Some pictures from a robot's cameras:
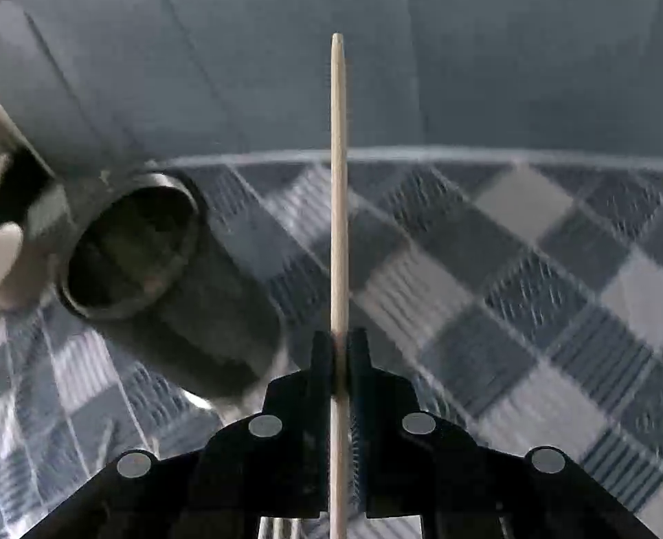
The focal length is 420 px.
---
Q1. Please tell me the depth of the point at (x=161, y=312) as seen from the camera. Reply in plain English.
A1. Maybe 206 millimetres.

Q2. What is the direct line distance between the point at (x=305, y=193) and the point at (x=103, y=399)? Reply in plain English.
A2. Best guess: 294 millimetres.

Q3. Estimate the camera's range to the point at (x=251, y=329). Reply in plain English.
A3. 278 millimetres or so.

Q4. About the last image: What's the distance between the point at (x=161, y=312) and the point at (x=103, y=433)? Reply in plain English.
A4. Around 222 millimetres, point to point.

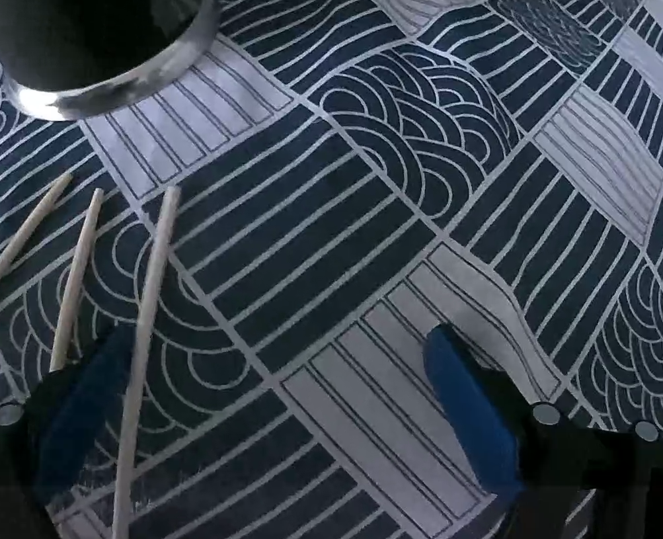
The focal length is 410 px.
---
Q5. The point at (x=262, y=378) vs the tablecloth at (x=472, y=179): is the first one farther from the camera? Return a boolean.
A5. false

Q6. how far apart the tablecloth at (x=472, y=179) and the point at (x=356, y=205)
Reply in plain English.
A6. I'd say 49 millimetres.

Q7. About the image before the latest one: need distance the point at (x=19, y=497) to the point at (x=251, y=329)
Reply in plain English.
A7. Approximately 339 millimetres.

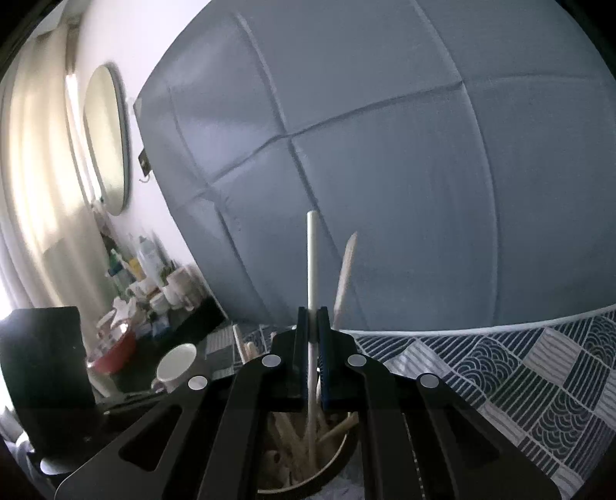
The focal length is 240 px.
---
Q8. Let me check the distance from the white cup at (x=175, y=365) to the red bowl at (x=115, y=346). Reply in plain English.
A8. It's about 165 millimetres.

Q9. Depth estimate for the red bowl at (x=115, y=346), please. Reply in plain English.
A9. I'd say 367 millimetres.

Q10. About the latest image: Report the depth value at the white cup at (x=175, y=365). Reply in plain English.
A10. Approximately 380 millimetres.

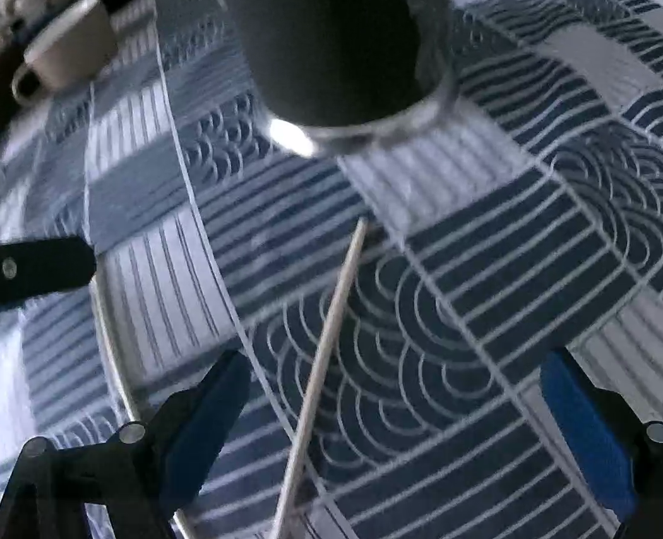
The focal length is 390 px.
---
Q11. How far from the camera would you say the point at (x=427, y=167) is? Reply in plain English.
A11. Around 171 millimetres.

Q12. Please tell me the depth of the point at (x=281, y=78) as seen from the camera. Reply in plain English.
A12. It's about 164 millimetres away.

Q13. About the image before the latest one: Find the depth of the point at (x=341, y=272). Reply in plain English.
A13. I'd say 324 millimetres.

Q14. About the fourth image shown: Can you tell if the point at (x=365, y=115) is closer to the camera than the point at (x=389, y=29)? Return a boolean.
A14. false

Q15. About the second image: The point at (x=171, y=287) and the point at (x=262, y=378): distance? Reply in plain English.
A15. 41 millimetres

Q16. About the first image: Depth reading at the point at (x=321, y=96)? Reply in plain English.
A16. I'd say 384 millimetres.

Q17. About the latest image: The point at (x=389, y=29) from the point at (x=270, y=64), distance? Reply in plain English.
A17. Around 56 millimetres.

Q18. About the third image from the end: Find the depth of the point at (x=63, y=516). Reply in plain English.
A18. It's roughly 93 millimetres from the lens.

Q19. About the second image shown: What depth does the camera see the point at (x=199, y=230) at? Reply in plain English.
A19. Estimated at 130 millimetres.

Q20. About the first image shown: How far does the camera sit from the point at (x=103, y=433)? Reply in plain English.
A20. It's about 334 millimetres away.

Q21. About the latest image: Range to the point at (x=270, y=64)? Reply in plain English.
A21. Depth: 158 millimetres.

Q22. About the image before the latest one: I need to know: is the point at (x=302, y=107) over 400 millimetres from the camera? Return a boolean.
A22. false

